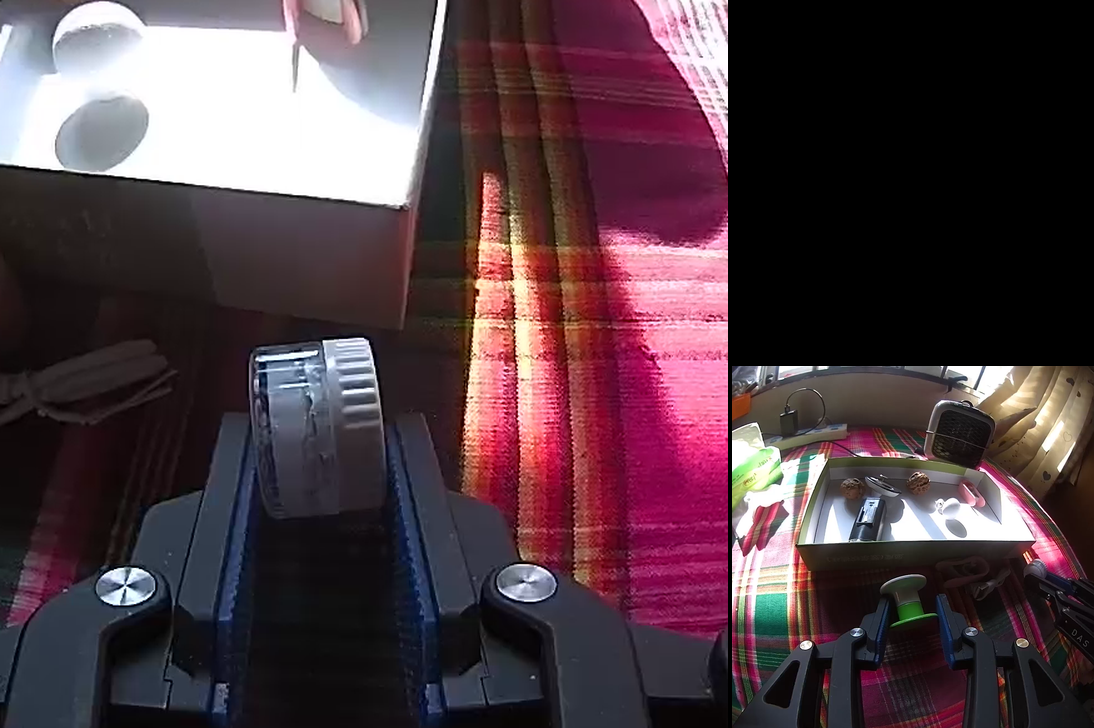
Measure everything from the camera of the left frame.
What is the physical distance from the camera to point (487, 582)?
3.34 inches

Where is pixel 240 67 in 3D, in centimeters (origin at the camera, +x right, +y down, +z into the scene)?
(-3.3, -7.9, 19.4)

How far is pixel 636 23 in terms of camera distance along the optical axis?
0.696 feet

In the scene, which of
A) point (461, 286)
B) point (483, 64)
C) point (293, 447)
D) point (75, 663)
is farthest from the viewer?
point (483, 64)

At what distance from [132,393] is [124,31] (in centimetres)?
9.4

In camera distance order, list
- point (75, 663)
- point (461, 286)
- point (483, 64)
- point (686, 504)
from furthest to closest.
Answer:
point (483, 64)
point (461, 286)
point (686, 504)
point (75, 663)

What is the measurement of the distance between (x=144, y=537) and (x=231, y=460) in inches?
0.72

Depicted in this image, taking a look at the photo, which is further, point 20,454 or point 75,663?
point 20,454

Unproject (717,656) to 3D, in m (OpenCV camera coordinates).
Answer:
(0.038, 0.033, 0.073)

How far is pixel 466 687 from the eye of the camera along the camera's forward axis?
75 mm

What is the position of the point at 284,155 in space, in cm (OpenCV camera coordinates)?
(-1.9, -4.9, 17.6)

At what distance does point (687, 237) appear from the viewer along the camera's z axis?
165 mm

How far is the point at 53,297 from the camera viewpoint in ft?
0.513

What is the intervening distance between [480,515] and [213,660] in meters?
0.040

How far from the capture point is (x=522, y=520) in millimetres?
132

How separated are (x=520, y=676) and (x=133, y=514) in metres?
0.081

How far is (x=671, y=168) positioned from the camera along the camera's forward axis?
177 mm

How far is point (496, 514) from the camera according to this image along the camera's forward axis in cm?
10.0

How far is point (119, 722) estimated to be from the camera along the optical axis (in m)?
0.069

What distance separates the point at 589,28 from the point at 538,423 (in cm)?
13.4

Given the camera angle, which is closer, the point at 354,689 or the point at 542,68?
the point at 354,689

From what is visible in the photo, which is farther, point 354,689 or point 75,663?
point 354,689
